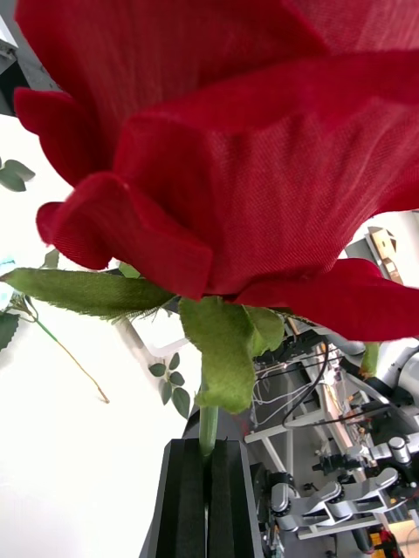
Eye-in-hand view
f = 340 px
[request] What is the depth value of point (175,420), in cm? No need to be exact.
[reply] 72 centimeters.
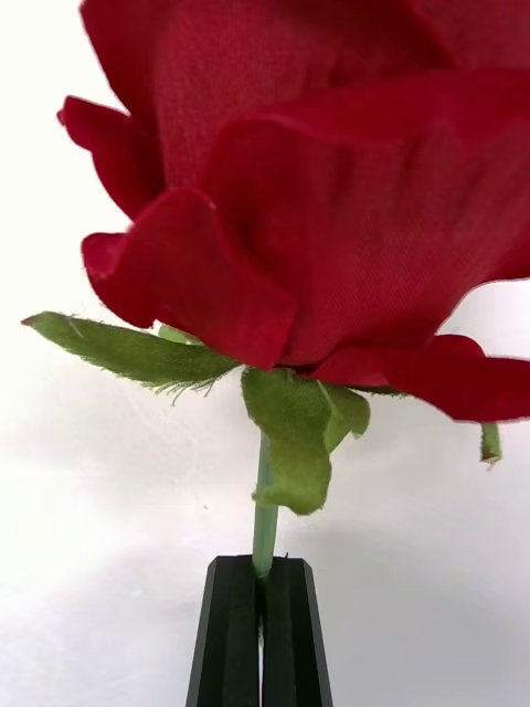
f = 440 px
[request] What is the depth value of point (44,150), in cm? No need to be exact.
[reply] 13 centimeters.
